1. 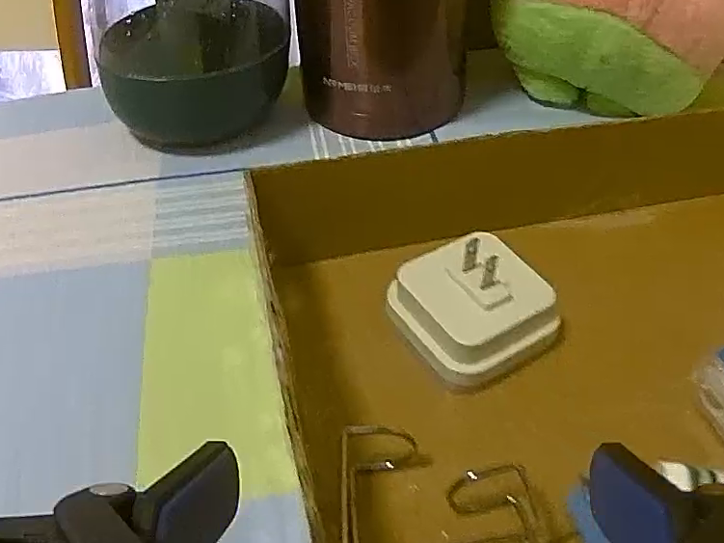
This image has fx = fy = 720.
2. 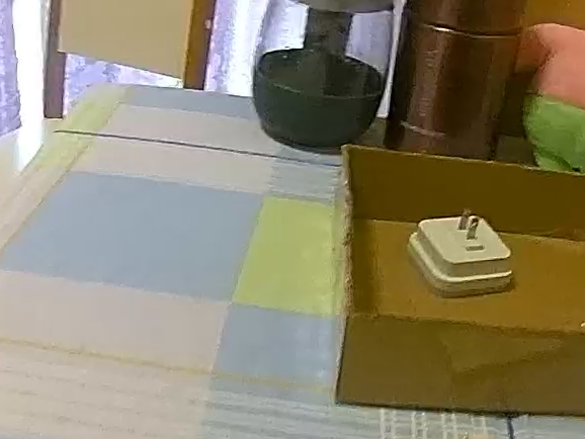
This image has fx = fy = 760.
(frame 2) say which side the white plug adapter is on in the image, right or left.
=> Right
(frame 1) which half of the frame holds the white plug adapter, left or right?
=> Right
